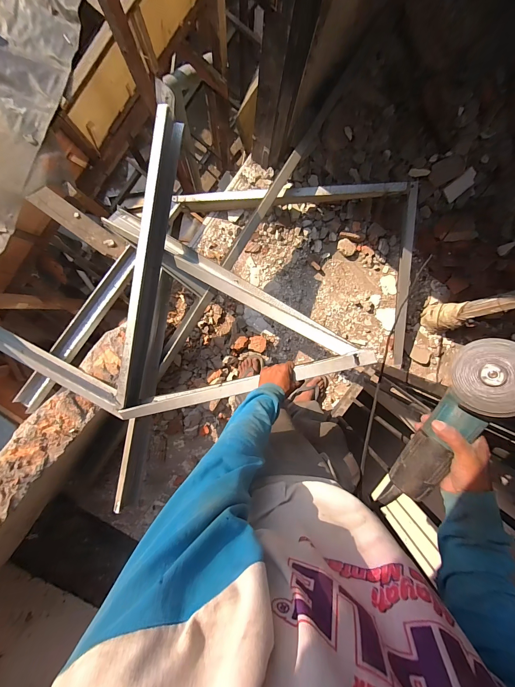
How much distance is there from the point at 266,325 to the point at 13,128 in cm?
135.0

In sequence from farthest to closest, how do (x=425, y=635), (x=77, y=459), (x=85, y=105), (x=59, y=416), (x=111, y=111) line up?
(x=111, y=111) > (x=85, y=105) > (x=77, y=459) > (x=59, y=416) > (x=425, y=635)

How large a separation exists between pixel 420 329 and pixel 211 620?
1.454 metres

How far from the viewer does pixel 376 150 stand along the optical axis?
114.1 centimetres

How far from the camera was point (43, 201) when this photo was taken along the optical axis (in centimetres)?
121.6

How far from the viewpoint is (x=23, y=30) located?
1.163 m

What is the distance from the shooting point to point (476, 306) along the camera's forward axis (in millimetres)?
1102

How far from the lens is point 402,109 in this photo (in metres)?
1.070

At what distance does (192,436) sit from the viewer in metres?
1.315

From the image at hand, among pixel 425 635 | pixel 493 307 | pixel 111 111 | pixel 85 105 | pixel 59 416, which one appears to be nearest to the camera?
pixel 425 635

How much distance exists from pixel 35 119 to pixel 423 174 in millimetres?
1668

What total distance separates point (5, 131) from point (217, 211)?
928 mm

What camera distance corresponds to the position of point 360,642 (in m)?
0.203

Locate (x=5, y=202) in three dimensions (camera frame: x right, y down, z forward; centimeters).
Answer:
(-110.8, -61.8, 121.5)

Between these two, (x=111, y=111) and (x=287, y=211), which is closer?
(x=287, y=211)

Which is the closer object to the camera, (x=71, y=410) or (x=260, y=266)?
(x=71, y=410)

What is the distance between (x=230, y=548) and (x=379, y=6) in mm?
1469

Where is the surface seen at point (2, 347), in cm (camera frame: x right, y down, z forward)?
(-91.9, 1.4, 99.8)

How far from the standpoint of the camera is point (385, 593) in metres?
0.270

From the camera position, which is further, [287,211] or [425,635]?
[287,211]

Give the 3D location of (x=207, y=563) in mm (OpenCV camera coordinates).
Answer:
(-43, 191, 240)

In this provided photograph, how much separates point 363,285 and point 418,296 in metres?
0.276

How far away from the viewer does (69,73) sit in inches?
47.36
